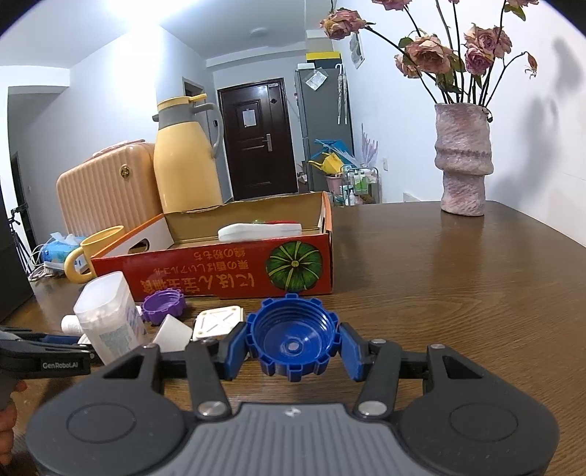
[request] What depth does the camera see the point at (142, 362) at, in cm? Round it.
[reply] 8
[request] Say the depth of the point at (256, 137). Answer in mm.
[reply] 4262
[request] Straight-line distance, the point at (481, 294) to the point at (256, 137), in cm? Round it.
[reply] 466
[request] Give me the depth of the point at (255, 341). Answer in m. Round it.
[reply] 0.12
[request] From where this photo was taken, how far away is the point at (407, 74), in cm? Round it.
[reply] 46
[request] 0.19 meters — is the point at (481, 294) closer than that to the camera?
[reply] No.
